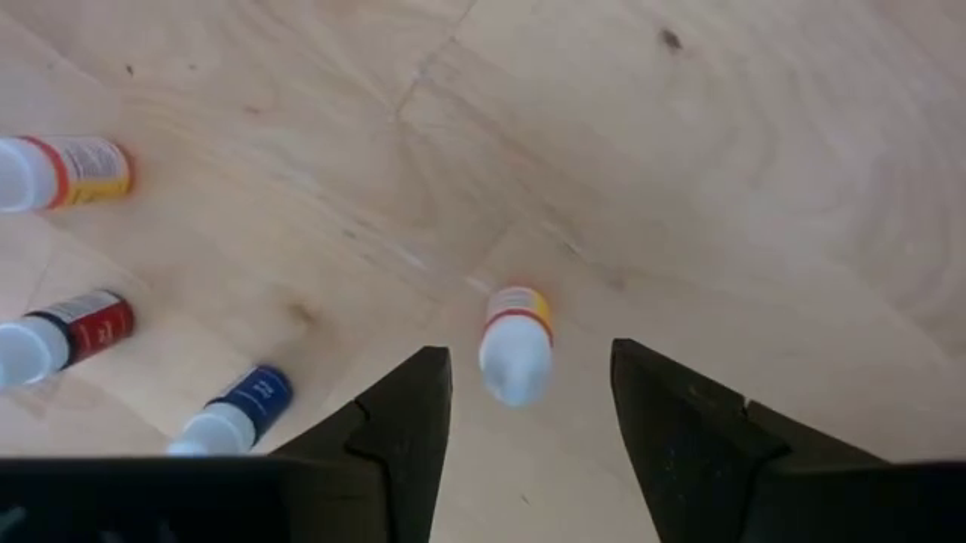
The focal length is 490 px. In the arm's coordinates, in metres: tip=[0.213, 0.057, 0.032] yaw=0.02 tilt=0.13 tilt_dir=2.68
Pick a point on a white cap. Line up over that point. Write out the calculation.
White cap: at (35, 349)
Spot straight below the gripper: (534, 301)
Offset right in the picture ≈ -0.132 m
Offset up in the picture ≈ -0.007 m
Picture right, in the arm's axes = (cos(yaw), sin(yaw)) = (cos(0.02), sin(0.02)) = (1.000, 0.020)
Picture up, in the arm's axes = (-sin(yaw), cos(yaw)) = (-0.020, 1.000)
Move = offset right * picture right + offset up * picture up = -0.132 * (1.000, 0.020) + (-0.007) * (-0.020, 1.000) = (-0.132, -0.010) m
New position = tip + move = (0.213, 0.057) + (-0.132, -0.010) = (0.081, 0.047) m
Length of the move = sqrt((-0.132)^2 + (-0.010)^2) = 0.132 m
Lined up to begin with (within 0.02 m)? 0.132 >= 0.02, so no
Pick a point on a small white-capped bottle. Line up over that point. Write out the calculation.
Small white-capped bottle: at (227, 429)
Spot straight below the gripper: (534, 301)
Offset right in the picture ≈ -0.084 m
Offset up in the picture ≈ -0.031 m
Picture right, in the arm's axes = (cos(yaw), sin(yaw)) = (cos(0.02), sin(0.02)) = (1.000, 0.020)
Picture up, in the arm's axes = (-sin(yaw), cos(yaw)) = (-0.020, 1.000)
Move = offset right * picture right + offset up * picture up = -0.084 * (1.000, 0.020) + (-0.031) * (-0.020, 1.000) = (-0.083, -0.033) m
New position = tip + move = (0.213, 0.057) + (-0.083, -0.033) = (0.130, 0.024) m
Length of the move = sqrt((-0.083)^2 + (-0.033)^2) = 0.089 m
Lined up to begin with (within 0.02 m)? 0.089 >= 0.02, so no
